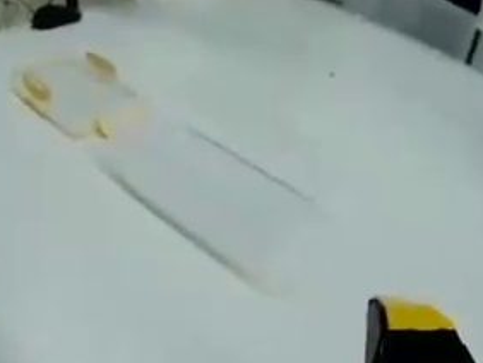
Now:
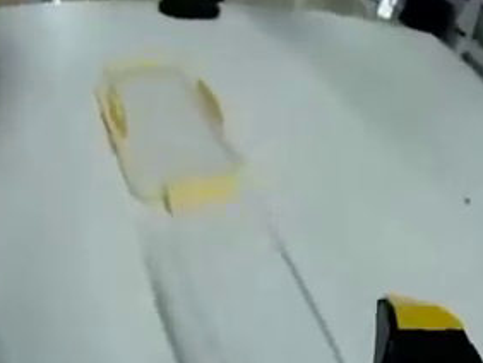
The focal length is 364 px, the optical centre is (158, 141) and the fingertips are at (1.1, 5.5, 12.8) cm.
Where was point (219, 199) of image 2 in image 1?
[137, 119]
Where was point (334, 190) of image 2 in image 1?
[222, 93]
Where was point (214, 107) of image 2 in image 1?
[107, 65]
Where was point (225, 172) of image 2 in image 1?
[133, 103]
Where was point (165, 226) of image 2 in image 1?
[105, 147]
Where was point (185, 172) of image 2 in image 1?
[104, 111]
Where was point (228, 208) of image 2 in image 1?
[146, 122]
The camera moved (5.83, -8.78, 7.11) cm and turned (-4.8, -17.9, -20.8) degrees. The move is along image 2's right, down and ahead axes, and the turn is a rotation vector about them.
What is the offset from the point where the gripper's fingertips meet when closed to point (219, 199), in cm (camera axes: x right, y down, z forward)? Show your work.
In image 1: (137, 119)
Lens distortion: small
Corrected for the turn = (137, 119) rotated by (4.8, 17.9, 20.8) degrees = (266, 102)
Disparity in y = 102 - 199 = -97 px
Pixels from centre = 102 - 141 = -39 px
Depth = (focal length * move down - pixels from centre * move ahead) / disparity = (364 * (-8.78) - (-39) * 7.11) / (-97) = (-3195.92 - (-277.29)) / (-97) = -2918.63 / (-97) = 30.1 cm
Right of the camera = (x - centre x) * depth / focal length = (219 - 158) * 30.1 / 364 = 5.0 cm
Down from the camera = (y - centre y) * depth / focal length = (199 - 141) * 30.1 / 364 = 4.8 cm
From the fingertips = (right, down, depth) - fingertips = (5.0, 4.8, 30.1) - (1.1, 5.5, 12.8) = (3.9, -0.7, 17.3) cm
Would closing now pinch that exact spot? no
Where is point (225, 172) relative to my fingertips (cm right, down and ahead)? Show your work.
In image 1: (133, 103)
Lens distortion: small
Corrected for the turn = (133, 103) rotated by (4.8, 17.9, 20.8) degrees = (268, 85)
Disparity in y = 85 - 172 = -87 px
Pixels from centre = 85 - 141 = -56 px
Depth = (focal length * move down - pixels from centre * move ahead) / disparity = (364 * (-8.78) - (-56) * 7.11) / (-87) = (-3195.92 - (-398.16)) / (-87) = -2797.76 / (-87) = 32.2 cm
Right of the camera = (x - centre x) * depth / focal length = (225 - 158) * 32.2 / 364 = 5.9 cm
Down from the camera = (y - centre y) * depth / focal length = (172 - 141) * 32.2 / 364 = 2.7 cm
From the fingertips = (right, down, depth) - fingertips = (5.9, 2.7, 32.2) - (1.1, 5.5, 12.8) = (4.8, -2.8, 19.4) cm
Would closing now pinch that exact spot? no
